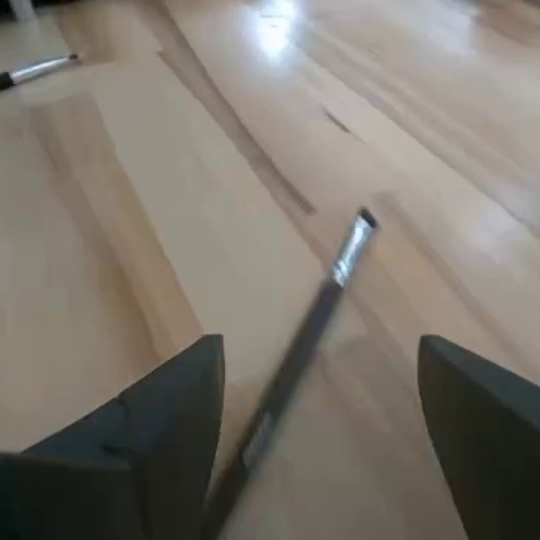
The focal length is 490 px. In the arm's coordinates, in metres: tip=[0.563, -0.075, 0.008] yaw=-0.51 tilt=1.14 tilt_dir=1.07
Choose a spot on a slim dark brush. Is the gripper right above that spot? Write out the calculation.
Slim dark brush: pixel (320, 306)
Where the gripper would land: (322, 395)
Gap right in the image: about 0.002 m
Gap up in the image: about 0.027 m
Image right, in the arm's axes = (cos(yaw), sin(yaw)) = (cos(-0.51), sin(-0.51)) = (0.873, -0.488)
Image up, in the arm's axes = (-sin(yaw), cos(yaw)) = (0.488, 0.873)
Move = gap right * image right + gap up * image up = 0.002 * (0.873, -0.488) + 0.027 * (0.488, 0.873) = (0.015, 0.023) m
Goal = tip + move = (0.563, -0.075) + (0.015, 0.023) = (0.578, -0.052) m
Length of the move = sqrt(0.015^2 + 0.023^2) = 0.027 m
Lined up (within 0.02 m)? 0.027 >= 0.02, so no
